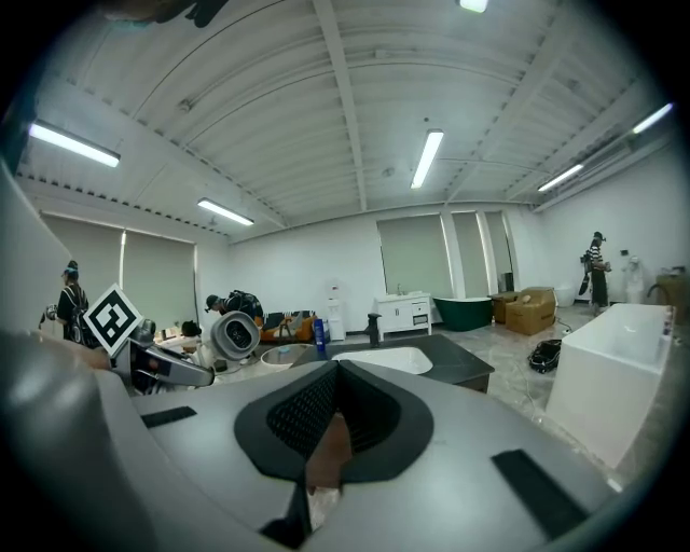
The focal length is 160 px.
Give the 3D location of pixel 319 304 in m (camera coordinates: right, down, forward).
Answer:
(-0.497, 0.526, 3.428)

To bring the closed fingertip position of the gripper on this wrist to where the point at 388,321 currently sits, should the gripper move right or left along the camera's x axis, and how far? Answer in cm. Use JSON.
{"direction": "right", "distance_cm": 82.0}

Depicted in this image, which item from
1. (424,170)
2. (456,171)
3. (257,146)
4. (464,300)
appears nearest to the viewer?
(257,146)

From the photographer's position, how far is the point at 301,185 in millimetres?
2347

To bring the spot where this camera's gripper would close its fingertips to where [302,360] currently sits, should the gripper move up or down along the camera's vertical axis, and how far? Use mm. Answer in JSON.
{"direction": "down", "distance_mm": 350}

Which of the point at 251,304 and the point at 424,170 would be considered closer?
the point at 424,170

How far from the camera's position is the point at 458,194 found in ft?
9.189

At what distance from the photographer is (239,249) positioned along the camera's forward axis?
3755 millimetres

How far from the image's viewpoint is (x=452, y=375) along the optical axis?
0.449m

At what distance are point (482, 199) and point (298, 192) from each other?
3798 mm

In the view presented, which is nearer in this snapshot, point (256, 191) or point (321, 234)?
point (256, 191)

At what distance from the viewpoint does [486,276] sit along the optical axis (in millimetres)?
2978

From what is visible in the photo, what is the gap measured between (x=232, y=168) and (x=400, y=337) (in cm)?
366.4

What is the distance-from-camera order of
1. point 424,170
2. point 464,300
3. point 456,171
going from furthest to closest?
point 464,300 → point 456,171 → point 424,170

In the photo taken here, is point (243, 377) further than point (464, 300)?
No

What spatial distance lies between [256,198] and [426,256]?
11.332ft

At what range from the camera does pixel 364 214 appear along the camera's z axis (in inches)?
131.55

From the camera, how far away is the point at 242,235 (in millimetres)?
3613

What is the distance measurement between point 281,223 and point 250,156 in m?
1.718

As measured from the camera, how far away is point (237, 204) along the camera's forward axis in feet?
7.980

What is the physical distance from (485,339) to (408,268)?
1.917 m

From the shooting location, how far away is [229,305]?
203.9 centimetres

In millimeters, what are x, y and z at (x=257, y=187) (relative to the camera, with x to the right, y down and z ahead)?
(-1324, -1437, 2151)

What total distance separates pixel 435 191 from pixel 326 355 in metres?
3.552

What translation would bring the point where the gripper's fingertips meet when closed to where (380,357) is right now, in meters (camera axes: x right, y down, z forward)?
(0.187, 0.324, 0.634)

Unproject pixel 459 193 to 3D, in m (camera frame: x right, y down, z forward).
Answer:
(2.482, -1.840, 2.793)

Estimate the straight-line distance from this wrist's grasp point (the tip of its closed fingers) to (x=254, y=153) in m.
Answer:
2.338
